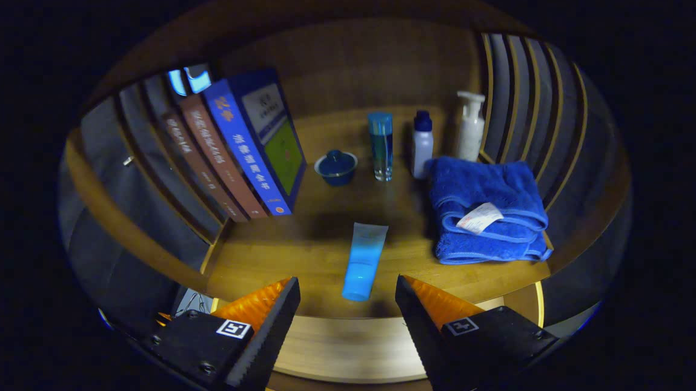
Prompt: Of the tilted books located at (x=240, y=151) and point (x=378, y=220), which lies nearer to the camera? Answer in a sentence.
Response: The tilted books located at (x=240, y=151) sit closer.

Prompt: Work out whether the white pump bottle located at (x=470, y=126) or the folded blue towel located at (x=487, y=211) is the more distant one. Answer in a sentence.
Response: I think the white pump bottle.

Prompt: Estimate the real-world distance between the tilted books located at (x=240, y=151) and the white pump bottle located at (x=470, y=126). Round it. Tell me briefly.
Response: Close to 14 inches.

Prompt: I need to know which of point (x=200, y=95) and point (x=342, y=77) is farther from the camera. Answer in a sentence.
Response: I think point (x=342, y=77).

Prompt: Please report the distance between the lens and point (x=269, y=153). Round it. Tell me briefly.
Response: Close to 10 inches.

Prompt: Okay, point (x=212, y=258) versus point (x=486, y=193): which one's closer to the camera? Tell me briefly.
Response: Should be point (x=486, y=193).

